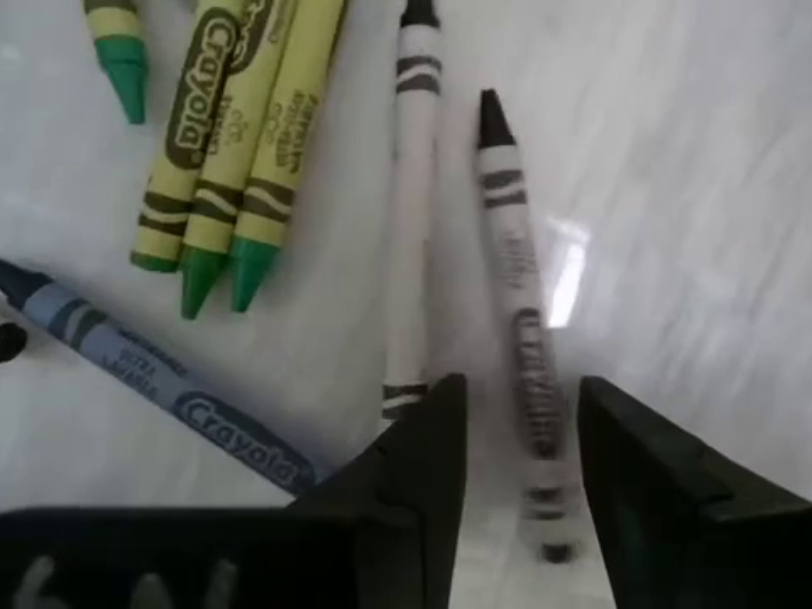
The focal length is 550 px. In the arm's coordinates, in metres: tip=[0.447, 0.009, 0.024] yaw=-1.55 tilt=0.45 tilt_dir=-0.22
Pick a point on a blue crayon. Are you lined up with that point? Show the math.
Blue crayon: at (83, 329)
Spot straight below the gripper: (515, 397)
Error right in the picture ≈ -0.081 m
Error up in the picture ≈ 0.013 m
Picture right, in the arm's axes = (cos(yaw), sin(yaw)) = (cos(-1.55), sin(-1.55)) = (0.021, -1.000)
Picture up, in the arm's axes = (-sin(yaw), cos(yaw)) = (1.000, 0.021)
Move = error right × picture right + error up × picture up = -0.081 × (0.021, -1.000) + 0.013 × (1.000, 0.021) = (0.011, 0.081) m
New position = tip + move = (0.447, 0.009) + (0.011, 0.081) = (0.458, 0.090) m
Distance to move = √(0.011² + 0.081²) = 0.082 m
Lined up (within 0.02 m)? 0.082 ≥ 0.02, so no
